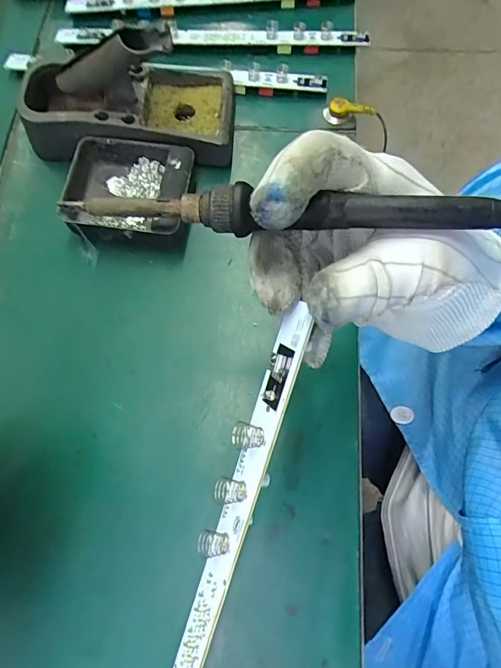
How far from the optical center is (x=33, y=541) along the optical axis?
0.950ft

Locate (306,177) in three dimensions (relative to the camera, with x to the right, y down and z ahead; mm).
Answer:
(21, -58, 165)

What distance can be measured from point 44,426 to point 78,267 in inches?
4.73

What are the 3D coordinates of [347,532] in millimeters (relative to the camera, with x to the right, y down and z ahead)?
(62, 127, 284)

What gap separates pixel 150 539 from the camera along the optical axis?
0.956 feet

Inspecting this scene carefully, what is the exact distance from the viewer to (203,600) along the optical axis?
199 mm

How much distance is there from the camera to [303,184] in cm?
16.3

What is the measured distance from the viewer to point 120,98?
0.357 meters

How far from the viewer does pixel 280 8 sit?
0.440 metres

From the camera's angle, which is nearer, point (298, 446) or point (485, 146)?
point (298, 446)

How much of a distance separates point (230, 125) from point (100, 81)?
4.05 inches

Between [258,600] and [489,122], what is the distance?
1490mm

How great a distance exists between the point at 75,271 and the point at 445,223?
0.269 m

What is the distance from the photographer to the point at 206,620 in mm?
193

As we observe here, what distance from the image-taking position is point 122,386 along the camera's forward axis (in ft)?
1.048

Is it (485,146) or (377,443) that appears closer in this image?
(377,443)

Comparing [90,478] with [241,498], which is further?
[90,478]

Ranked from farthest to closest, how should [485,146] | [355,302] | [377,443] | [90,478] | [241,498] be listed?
[485,146] > [377,443] > [90,478] > [241,498] > [355,302]

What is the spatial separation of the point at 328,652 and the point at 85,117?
406mm

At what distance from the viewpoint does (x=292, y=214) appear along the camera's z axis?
160 mm

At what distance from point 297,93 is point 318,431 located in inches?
11.66

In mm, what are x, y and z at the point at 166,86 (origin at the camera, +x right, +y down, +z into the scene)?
(-72, -213, 385)

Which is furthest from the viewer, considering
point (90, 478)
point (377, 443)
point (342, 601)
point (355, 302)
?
point (377, 443)
